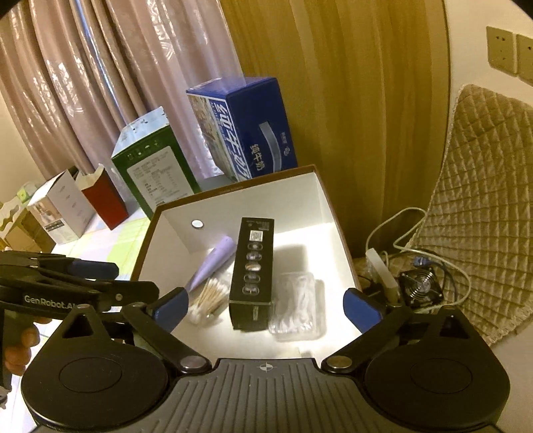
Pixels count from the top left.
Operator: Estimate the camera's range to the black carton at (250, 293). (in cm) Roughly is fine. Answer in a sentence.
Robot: The black carton at (250, 293) lies at roughly 26 centimetres from the camera.
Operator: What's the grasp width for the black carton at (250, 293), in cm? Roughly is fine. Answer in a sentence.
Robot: The width of the black carton at (250, 293) is 4 centimetres.
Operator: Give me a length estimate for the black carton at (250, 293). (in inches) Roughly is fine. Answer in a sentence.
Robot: End to end, the black carton at (250, 293) spans about 6 inches.
